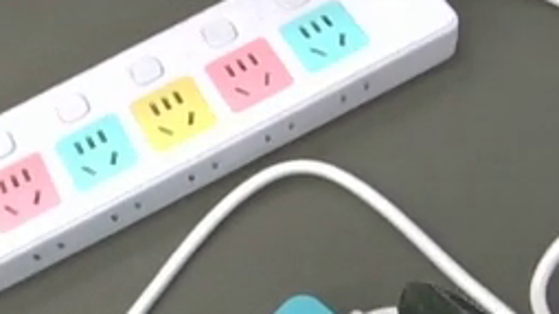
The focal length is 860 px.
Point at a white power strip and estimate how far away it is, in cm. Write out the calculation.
Pixel: (108, 148)
Opposite edges: (123, 54), (191, 189)
Size in the image = sqrt((191 - 123)**2 + (189 - 54)**2) = 151 px
Physical size ~ 7.9 cm
Distance from the camera = focal length * physical size / size in the image = 860 * 7.9 / 151 = 45.0 cm
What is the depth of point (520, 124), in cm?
41.4
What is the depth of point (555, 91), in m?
0.418
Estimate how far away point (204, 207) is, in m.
0.428
